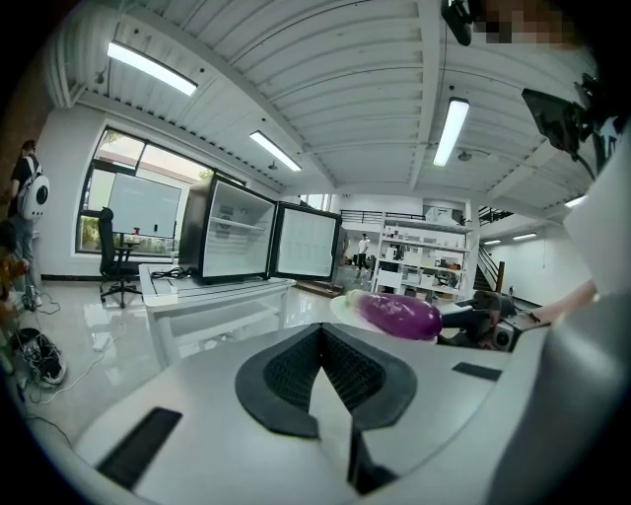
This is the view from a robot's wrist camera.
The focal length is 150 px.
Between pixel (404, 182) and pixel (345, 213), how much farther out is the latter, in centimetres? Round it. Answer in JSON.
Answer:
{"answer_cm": 159}
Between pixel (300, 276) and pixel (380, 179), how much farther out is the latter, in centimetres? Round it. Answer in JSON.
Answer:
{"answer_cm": 232}
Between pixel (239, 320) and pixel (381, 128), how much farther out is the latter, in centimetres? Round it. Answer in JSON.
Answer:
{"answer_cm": 101}
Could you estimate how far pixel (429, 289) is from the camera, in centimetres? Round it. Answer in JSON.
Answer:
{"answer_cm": 253}
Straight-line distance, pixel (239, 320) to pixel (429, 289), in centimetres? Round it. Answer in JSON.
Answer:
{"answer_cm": 325}
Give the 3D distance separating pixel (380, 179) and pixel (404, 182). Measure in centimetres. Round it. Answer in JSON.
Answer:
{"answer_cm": 60}
